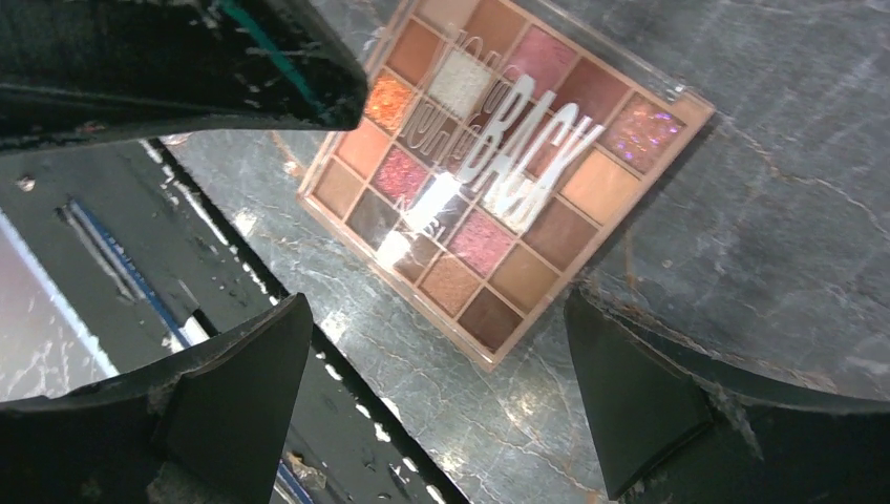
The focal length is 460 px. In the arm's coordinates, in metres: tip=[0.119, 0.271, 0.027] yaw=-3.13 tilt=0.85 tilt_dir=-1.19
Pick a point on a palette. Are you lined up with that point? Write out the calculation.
Palette: at (511, 146)
Where the gripper would land if lowered vertically: (455, 295)
Gap right in the image ≈ 0.020 m
Gap up in the image ≈ 0.052 m
Image right, in the arm's axes = (cos(yaw), sin(yaw)) = (cos(-3.13), sin(-3.13)) = (-1.000, -0.012)
Image up, in the arm's axes = (-sin(yaw), cos(yaw)) = (0.012, -1.000)
Move = gap right · image right + gap up · image up = 0.020 · (-1.000, -0.012) + 0.052 · (0.012, -1.000) = (-0.019, -0.052) m
Target = tip + move = (0.119, 0.271) + (-0.019, -0.052) = (0.100, 0.219) m
Length of the move = √((-0.019)² + (-0.052)²) = 0.055 m
Lined up (within 0.02 m)? 0.055 ≥ 0.02, so no
